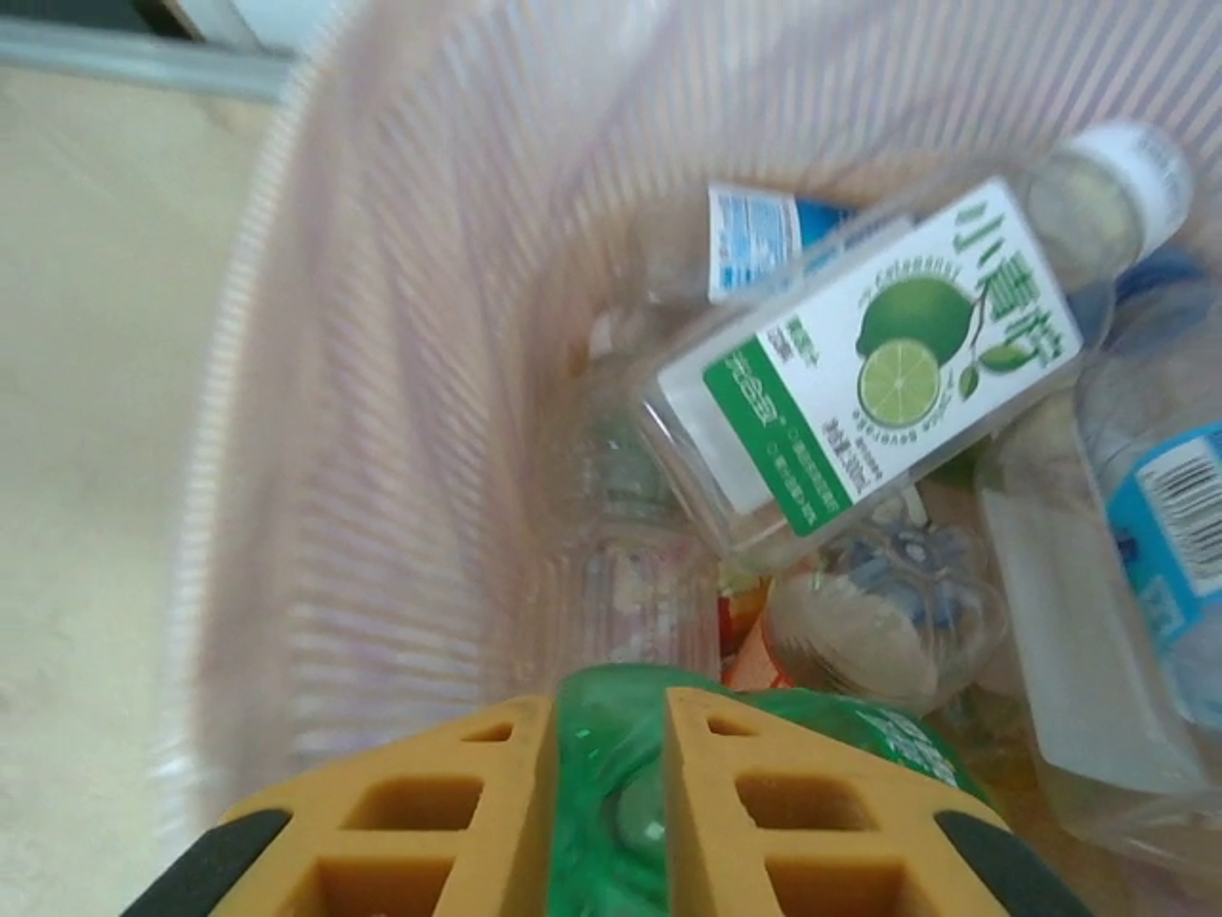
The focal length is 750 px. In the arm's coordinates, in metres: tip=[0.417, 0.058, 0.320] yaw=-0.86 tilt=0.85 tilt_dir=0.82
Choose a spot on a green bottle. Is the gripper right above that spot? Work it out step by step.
Green bottle: pixel (619, 812)
Spot straight below the gripper: (640, 732)
Error right in the image ≈ -0.003 m
Error up in the image ≈ -0.013 m
Image right, in the arm's axes = (cos(yaw), sin(yaw)) = (cos(-0.86), sin(-0.86)) = (0.652, -0.758)
Image up, in the arm's axes = (-sin(yaw), cos(yaw)) = (0.758, 0.652)
Move = error right · image right + error up · image up = -0.003 · (0.652, -0.758) + (-0.013) · (0.758, 0.652) = (-0.012, -0.006) m
New position = tip + move = (0.417, 0.058) + (-0.012, -0.006) = (0.405, 0.052) m
Distance to move = √((-0.012)² + (-0.006)²) = 0.013 m
Lined up (within 0.02 m)? 0.013 < 0.02, so yes
